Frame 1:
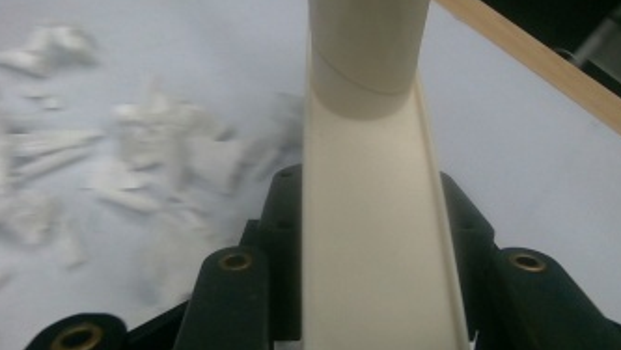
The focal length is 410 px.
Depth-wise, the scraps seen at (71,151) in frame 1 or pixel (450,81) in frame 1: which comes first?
scraps seen at (71,151) in frame 1
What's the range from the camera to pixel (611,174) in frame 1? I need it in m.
0.23
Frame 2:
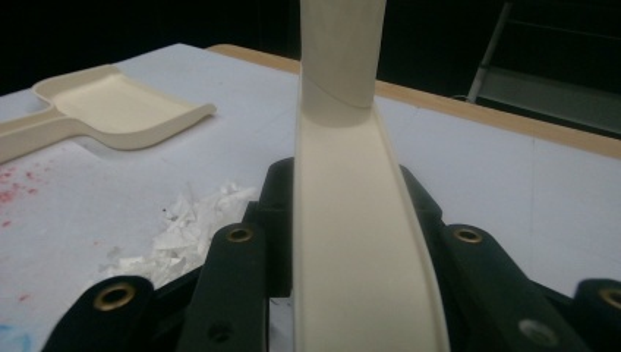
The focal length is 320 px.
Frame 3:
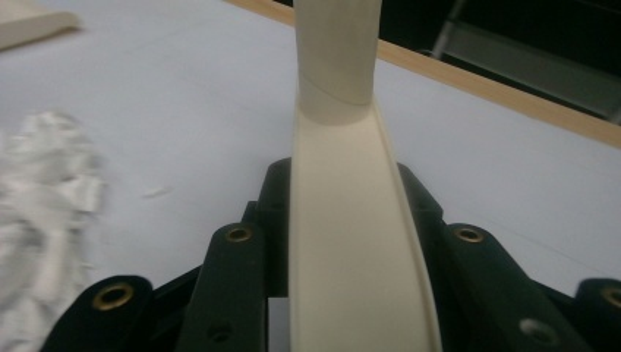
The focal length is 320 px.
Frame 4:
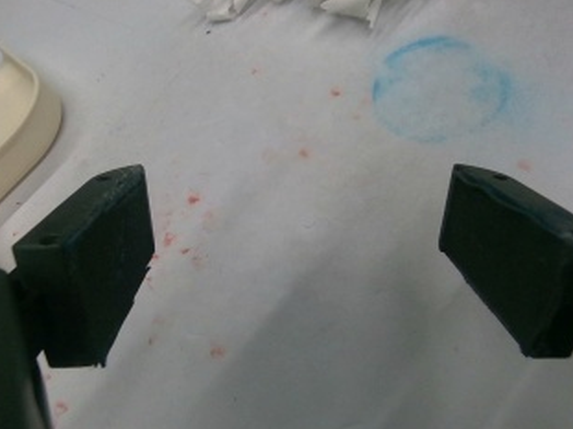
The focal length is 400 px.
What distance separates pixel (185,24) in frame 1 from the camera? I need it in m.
0.22
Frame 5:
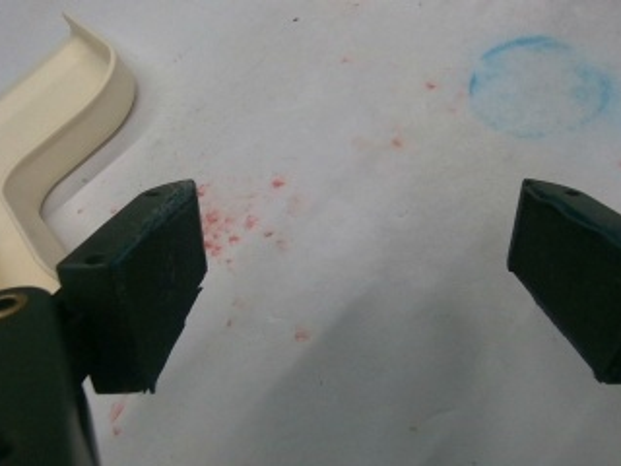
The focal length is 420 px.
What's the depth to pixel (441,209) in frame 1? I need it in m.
0.08
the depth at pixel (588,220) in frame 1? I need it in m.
0.20
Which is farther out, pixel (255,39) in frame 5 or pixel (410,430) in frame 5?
pixel (255,39) in frame 5
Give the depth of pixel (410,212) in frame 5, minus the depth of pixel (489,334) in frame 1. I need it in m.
0.07
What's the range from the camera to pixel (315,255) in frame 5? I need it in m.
0.14
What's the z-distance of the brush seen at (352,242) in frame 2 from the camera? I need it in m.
0.07
